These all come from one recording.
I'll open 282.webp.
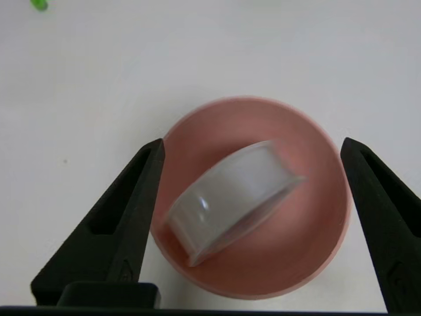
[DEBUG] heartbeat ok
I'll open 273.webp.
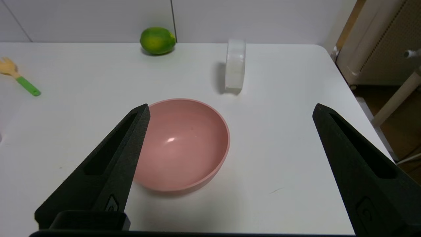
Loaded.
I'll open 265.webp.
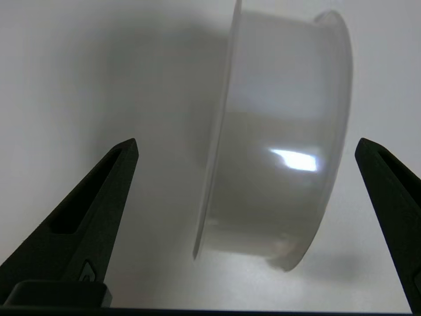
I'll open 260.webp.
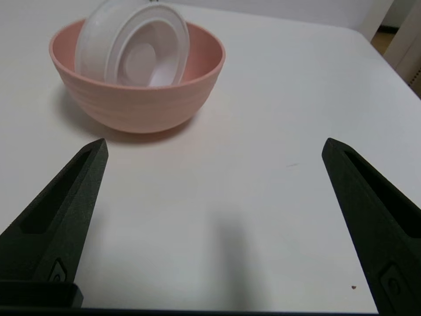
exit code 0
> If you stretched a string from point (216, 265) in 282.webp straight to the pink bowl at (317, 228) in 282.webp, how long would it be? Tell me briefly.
roughly 8.9 cm
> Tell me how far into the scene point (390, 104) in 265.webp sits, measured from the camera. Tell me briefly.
About 19.2 cm from the camera.
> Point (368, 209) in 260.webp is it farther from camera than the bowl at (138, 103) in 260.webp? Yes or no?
No.
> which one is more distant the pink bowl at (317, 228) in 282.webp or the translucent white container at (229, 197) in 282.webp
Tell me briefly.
The pink bowl, it's more distant.
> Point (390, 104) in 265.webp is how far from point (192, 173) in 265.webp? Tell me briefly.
I'd say 14.5 cm.
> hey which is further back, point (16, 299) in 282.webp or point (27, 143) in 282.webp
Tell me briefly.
Point (27, 143) in 282.webp, by depth.
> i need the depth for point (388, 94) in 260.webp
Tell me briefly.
40.7 cm.
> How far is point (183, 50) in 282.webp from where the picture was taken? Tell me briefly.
Depth: 34.8 cm.
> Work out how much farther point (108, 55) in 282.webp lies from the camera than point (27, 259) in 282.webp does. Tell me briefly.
7.9 cm.
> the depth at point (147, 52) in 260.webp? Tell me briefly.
Point (147, 52) in 260.webp sits about 24.5 cm away.
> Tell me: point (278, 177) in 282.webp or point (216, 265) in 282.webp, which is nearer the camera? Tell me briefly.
The nearer one is point (278, 177) in 282.webp.
